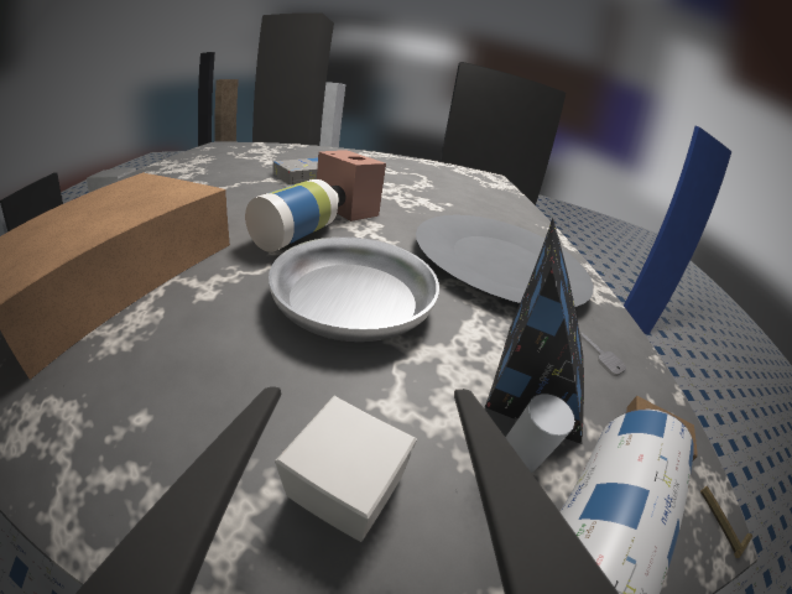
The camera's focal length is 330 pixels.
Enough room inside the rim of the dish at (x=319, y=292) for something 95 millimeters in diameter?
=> Yes.
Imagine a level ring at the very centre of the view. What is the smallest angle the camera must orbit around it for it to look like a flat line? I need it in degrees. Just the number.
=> 34
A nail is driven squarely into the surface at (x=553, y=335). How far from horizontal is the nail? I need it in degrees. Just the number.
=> 0
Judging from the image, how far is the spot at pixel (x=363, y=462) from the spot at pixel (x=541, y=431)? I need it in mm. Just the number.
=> 90
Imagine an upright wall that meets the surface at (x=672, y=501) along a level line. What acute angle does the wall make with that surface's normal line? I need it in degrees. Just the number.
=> 14
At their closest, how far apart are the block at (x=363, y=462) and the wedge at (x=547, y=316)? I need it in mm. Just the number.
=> 79
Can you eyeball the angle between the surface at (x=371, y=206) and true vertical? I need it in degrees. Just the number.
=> 0
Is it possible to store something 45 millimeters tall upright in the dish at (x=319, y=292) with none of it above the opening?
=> No.
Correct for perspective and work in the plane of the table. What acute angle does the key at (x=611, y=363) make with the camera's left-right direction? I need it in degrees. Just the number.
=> 67
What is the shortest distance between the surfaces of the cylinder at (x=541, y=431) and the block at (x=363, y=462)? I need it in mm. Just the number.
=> 62
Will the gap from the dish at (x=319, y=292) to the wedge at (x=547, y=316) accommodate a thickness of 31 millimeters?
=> Yes.
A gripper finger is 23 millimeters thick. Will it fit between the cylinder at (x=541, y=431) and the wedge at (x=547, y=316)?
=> No.
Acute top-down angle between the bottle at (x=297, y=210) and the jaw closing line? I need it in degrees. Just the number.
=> 63
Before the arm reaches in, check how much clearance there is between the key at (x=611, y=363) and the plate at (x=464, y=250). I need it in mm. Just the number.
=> 28
